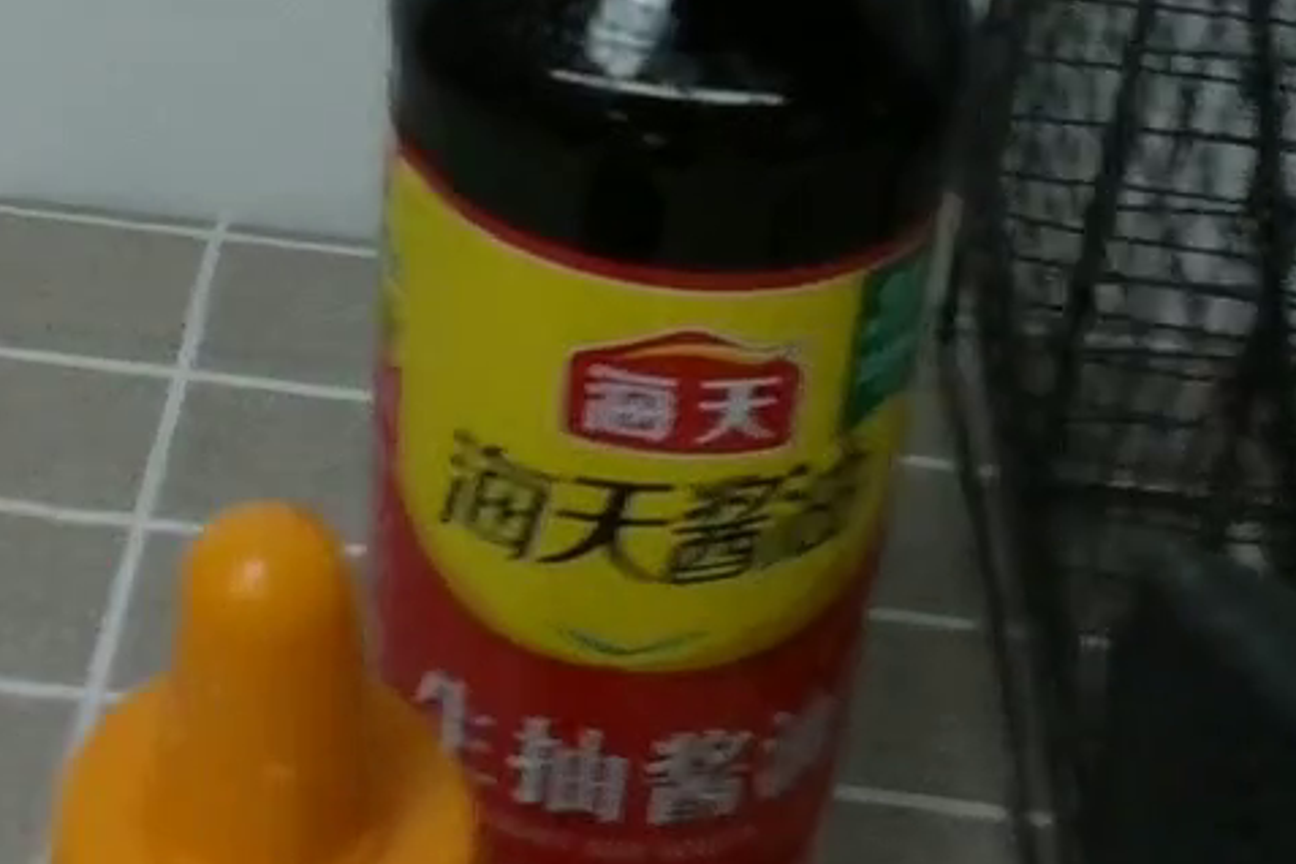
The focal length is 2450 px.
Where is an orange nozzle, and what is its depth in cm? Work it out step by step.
Pixel: (262, 821)
Edges: (63, 782), (465, 782)
Size in pixels = 465 - 63 = 402 px
True size ≈ 2.9 cm
Depth = focal length * true size / size in pixels = 2450 * 2.9 / 402 = 17.7 cm
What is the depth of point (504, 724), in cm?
29.1
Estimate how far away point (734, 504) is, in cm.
26.8
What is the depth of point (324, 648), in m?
0.166
